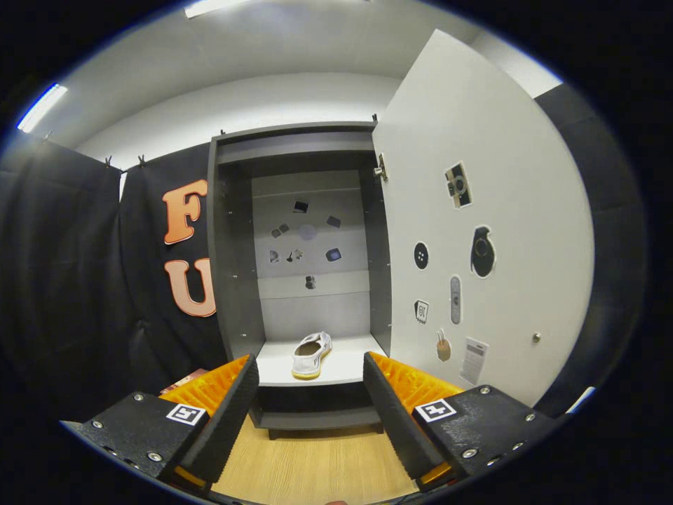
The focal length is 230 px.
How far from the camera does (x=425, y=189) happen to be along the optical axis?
11.65 inches

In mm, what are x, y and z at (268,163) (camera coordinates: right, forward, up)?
(-160, 504, 253)

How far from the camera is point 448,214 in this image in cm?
25.3

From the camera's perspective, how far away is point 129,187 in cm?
80.5

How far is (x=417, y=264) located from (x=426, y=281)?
40 mm

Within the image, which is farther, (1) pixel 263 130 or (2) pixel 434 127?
(1) pixel 263 130

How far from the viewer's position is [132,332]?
705 millimetres

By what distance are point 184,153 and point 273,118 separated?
548 mm

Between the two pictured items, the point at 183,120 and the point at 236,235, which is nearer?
the point at 236,235

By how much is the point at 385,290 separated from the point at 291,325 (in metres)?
0.337

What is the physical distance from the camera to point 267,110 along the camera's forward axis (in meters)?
1.075

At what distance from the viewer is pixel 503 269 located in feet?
0.559

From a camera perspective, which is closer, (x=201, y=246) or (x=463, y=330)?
(x=463, y=330)

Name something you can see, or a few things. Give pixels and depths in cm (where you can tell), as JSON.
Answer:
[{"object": "hinge", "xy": [380, 168], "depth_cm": 44.5}, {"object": "black cloth wall", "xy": [67, 280]}, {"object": "shoe cabinet", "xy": [235, 280], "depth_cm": 49.7}, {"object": "wooden floor", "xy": [313, 463]}, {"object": "single white shoe", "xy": [311, 355], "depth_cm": 46.0}]

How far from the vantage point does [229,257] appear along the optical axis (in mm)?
471

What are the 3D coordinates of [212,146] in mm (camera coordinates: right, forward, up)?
(-262, 401, 272)

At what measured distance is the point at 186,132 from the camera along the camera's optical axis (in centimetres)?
92.7

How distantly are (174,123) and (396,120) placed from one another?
140.7cm
